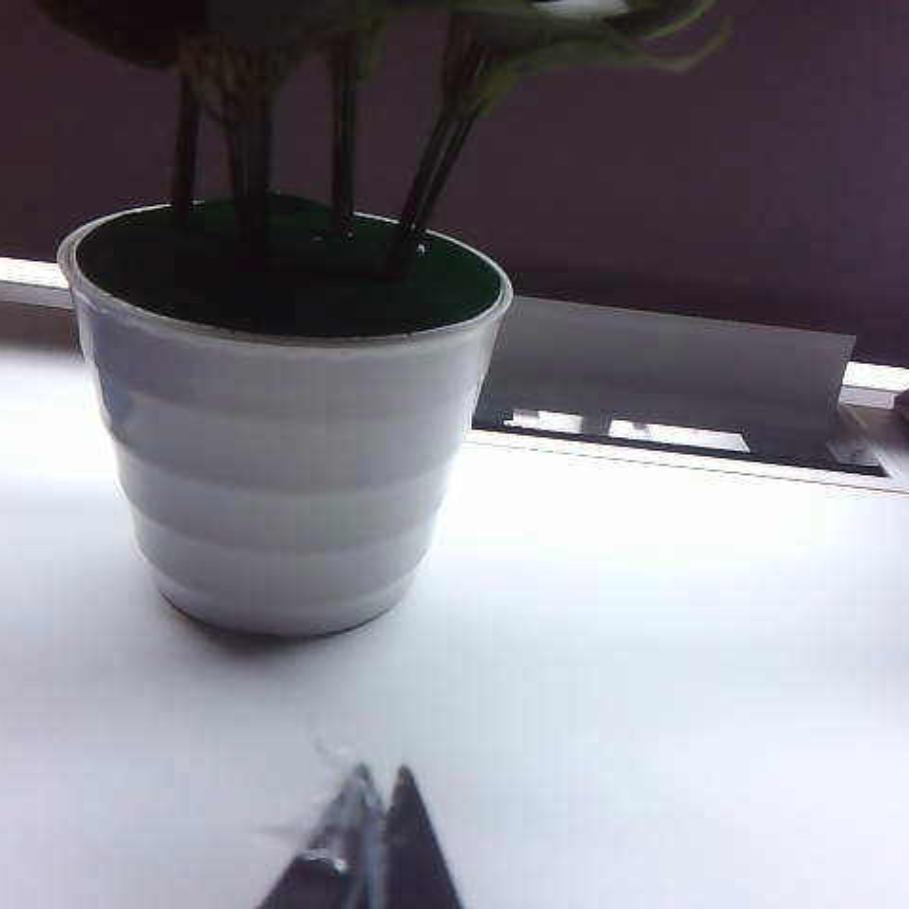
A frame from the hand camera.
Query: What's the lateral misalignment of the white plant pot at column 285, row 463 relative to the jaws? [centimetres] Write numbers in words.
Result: Left five centimetres.
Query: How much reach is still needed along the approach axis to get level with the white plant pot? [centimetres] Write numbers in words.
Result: Eighteen centimetres.
